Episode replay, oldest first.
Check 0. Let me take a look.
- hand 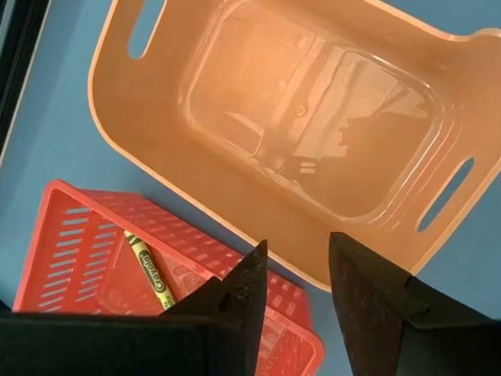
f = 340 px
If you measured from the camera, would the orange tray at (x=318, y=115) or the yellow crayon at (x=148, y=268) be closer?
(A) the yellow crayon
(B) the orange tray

(B)

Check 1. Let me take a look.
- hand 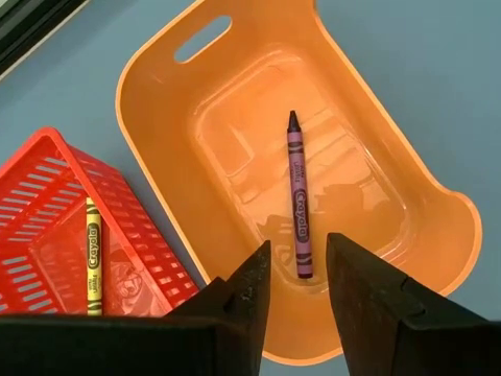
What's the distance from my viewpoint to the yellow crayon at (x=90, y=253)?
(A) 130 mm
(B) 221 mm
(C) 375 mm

(B)

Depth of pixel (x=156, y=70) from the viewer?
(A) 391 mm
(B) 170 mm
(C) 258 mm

(B)

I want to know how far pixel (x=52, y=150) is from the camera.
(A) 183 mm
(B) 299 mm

(A)

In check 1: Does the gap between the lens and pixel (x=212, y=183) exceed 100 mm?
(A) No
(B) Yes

(B)

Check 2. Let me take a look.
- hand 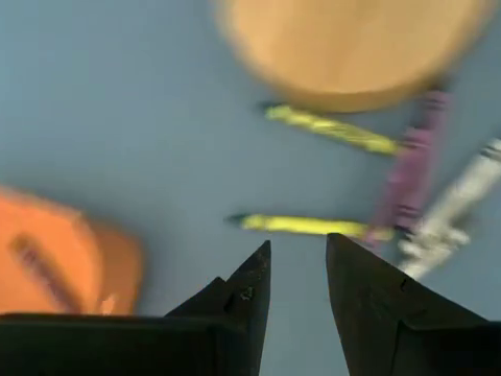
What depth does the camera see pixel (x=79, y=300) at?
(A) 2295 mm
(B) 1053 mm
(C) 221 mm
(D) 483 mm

(C)

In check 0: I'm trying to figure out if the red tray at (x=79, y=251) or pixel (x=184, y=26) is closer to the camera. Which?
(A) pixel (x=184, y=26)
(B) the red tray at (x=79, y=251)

(A)

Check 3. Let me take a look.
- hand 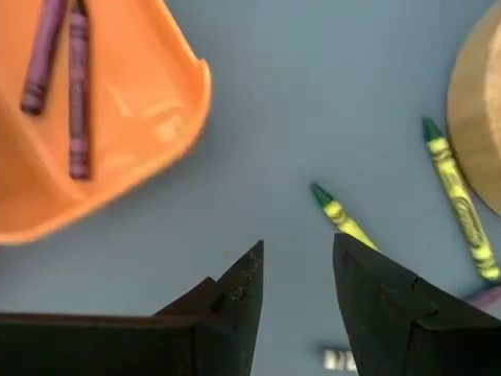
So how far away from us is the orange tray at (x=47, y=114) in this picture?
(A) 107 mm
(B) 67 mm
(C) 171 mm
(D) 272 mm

(C)

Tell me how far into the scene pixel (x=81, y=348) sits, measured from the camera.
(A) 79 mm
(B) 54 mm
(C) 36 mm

(C)

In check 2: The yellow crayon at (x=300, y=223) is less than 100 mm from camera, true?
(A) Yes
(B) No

(B)

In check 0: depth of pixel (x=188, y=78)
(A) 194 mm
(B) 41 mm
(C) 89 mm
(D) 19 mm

(A)

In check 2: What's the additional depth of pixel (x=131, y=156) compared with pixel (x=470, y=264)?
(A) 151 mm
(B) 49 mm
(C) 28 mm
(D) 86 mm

(B)

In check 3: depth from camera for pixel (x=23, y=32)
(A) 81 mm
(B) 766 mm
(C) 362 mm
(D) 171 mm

(D)

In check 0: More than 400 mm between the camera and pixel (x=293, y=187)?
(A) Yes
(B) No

(B)

